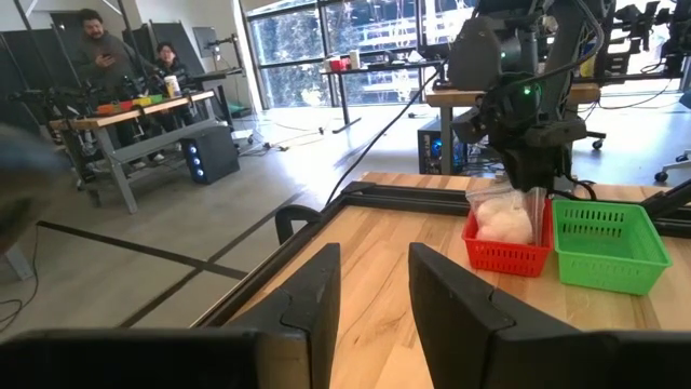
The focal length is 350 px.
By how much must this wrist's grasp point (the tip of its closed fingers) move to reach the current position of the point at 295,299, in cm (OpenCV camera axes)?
(-2.0, 0.1, -4.2)

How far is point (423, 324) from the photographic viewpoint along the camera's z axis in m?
0.090

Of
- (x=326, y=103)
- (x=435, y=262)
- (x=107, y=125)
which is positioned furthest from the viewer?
(x=326, y=103)

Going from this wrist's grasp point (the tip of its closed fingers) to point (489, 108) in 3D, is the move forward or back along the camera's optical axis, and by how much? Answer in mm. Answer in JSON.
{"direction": "forward", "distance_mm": 313}

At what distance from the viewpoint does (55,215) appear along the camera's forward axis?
3.320m

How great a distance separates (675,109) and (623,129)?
76.9cm

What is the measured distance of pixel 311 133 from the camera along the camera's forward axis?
4.940 meters

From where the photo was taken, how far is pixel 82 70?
3349mm

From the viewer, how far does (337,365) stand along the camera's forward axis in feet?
1.273

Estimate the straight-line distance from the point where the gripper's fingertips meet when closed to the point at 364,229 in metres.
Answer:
0.549

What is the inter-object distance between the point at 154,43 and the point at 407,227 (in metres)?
4.119

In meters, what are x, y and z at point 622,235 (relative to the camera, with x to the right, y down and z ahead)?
(0.407, 0.055, 0.512)

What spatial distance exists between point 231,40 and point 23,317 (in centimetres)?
396.6

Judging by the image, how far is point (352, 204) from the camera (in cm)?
76.0

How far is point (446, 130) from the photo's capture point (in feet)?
6.867

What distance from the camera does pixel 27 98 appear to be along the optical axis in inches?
124.29

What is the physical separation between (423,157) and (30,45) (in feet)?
12.277

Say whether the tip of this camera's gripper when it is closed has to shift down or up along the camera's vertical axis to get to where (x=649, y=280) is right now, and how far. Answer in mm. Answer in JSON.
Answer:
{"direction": "down", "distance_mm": 76}

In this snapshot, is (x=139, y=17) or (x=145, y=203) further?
(x=139, y=17)

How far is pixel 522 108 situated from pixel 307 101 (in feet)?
17.371

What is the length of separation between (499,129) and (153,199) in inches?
146.35

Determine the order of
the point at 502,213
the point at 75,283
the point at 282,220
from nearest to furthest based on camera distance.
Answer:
1. the point at 502,213
2. the point at 282,220
3. the point at 75,283

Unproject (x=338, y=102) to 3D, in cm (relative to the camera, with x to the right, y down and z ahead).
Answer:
(-13.8, -143.1, 523.8)

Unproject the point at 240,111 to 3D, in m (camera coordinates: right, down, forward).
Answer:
(-1.694, -1.355, 5.504)

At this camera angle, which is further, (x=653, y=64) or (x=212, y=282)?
(x=212, y=282)

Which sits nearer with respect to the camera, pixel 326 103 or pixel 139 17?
pixel 139 17

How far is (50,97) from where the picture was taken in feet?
10.229
